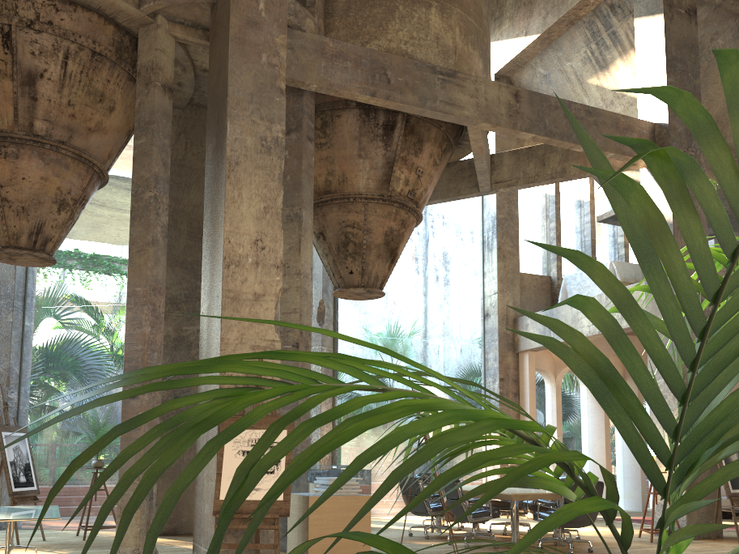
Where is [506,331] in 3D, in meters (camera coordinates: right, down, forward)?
(2.84, 1.14, 14.76)

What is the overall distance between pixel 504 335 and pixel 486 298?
3.14 ft

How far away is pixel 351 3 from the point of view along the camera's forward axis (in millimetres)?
10003

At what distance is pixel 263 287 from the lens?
7337 millimetres

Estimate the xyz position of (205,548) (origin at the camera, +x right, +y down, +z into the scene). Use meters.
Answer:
(-1.66, 2.72, 6.88)

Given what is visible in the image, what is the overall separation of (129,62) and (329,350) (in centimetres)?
617

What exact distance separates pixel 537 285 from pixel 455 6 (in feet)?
22.2

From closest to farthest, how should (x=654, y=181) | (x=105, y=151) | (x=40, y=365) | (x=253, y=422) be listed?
1. (x=253, y=422)
2. (x=105, y=151)
3. (x=654, y=181)
4. (x=40, y=365)

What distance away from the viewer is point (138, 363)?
8063 millimetres

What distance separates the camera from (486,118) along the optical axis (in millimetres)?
10152

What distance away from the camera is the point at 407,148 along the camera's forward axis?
1060 cm

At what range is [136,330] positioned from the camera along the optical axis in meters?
8.18

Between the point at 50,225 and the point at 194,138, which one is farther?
the point at 194,138

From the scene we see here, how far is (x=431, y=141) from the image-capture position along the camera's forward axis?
10833mm

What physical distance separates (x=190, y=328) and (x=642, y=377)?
10.3 m

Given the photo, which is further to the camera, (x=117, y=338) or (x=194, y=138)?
(x=117, y=338)

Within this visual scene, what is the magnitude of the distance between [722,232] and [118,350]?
5007cm

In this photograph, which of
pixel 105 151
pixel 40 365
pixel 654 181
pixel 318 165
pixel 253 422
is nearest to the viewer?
pixel 253 422

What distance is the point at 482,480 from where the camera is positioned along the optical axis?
55.2 m

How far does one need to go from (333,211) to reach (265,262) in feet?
11.1

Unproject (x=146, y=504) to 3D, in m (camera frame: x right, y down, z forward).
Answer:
(-2.51, 2.55, 7.75)

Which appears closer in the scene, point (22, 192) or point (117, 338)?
point (22, 192)

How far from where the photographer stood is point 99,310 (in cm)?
4894
